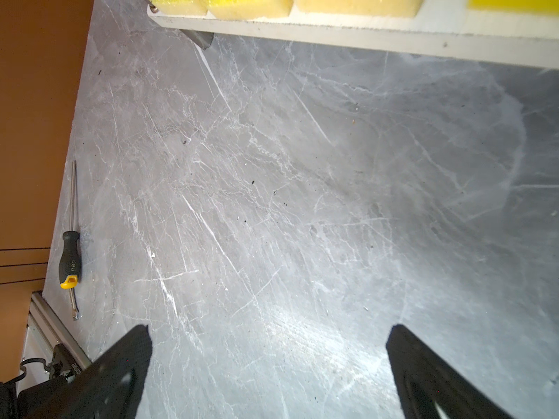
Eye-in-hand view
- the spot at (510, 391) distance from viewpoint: 5.3 inches
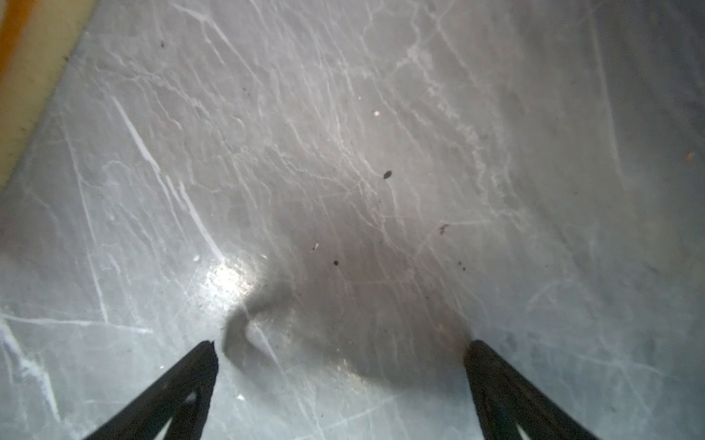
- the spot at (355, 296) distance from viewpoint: 3.9 inches
